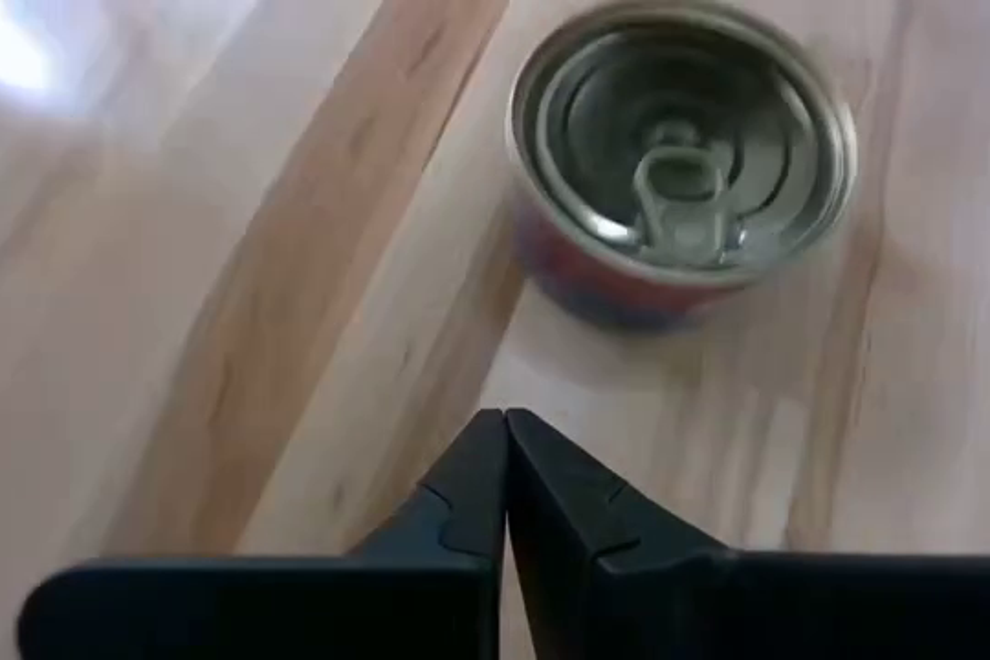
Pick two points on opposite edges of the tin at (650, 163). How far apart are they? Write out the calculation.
Actual span ≈ 8.4 cm
Edge pixels: (519, 176), (855, 144)
Span in pixels = √((855 - 519)² + (176 - 144)²) = 338 px
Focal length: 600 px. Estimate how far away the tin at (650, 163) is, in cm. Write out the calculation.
Depth = focal length × actual span / span in pixels = 600 × 8.4 / 338 = 14.9 cm
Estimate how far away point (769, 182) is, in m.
0.15
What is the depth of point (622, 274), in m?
0.15
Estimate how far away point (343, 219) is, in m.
0.19
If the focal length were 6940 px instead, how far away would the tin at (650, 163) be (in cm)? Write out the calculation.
Depth = focal length × actual span / span in pixels = 6940 × 8.4 / 338 = 172.5 cm
